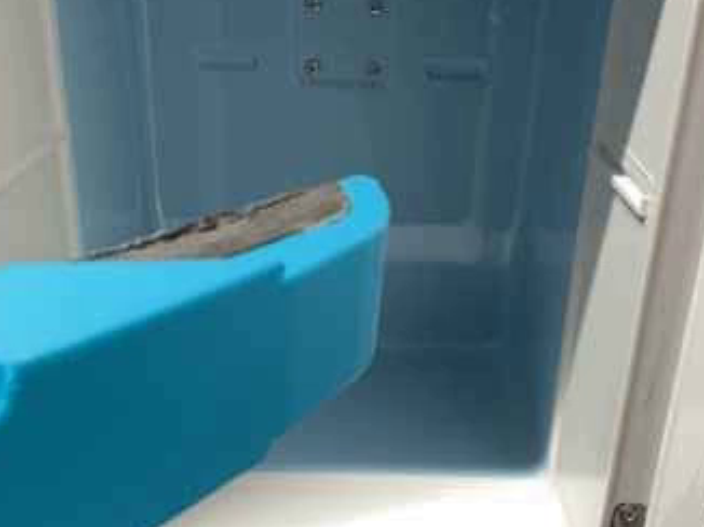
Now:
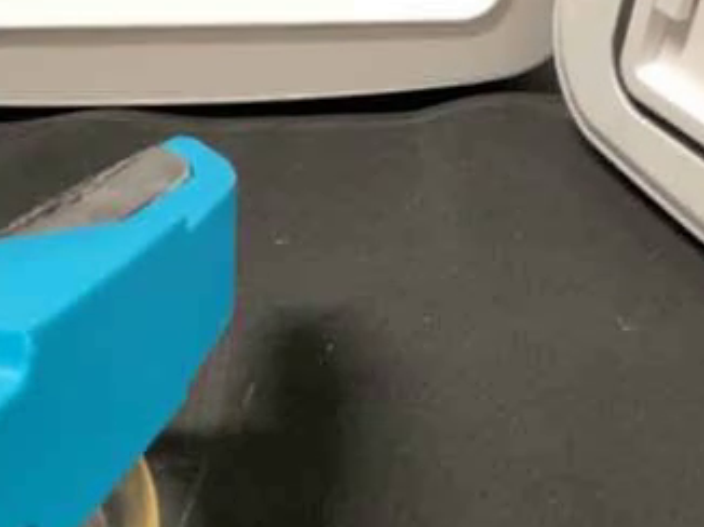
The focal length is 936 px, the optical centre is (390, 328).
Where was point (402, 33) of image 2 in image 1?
out of view
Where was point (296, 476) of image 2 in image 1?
out of view
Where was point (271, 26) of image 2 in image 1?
out of view
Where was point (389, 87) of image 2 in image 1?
out of view
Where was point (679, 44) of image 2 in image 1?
out of view
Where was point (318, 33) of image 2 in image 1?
out of view
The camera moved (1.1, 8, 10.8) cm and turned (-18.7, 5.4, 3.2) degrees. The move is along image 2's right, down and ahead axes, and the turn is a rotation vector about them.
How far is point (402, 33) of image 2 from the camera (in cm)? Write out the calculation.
Match in image 1: out of view, so can't triangulate
Estimated depth: about 30.2 cm
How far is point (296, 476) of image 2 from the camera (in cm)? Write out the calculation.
Match in image 1: out of view, so can't triangulate
Estimated depth: about 22.0 cm
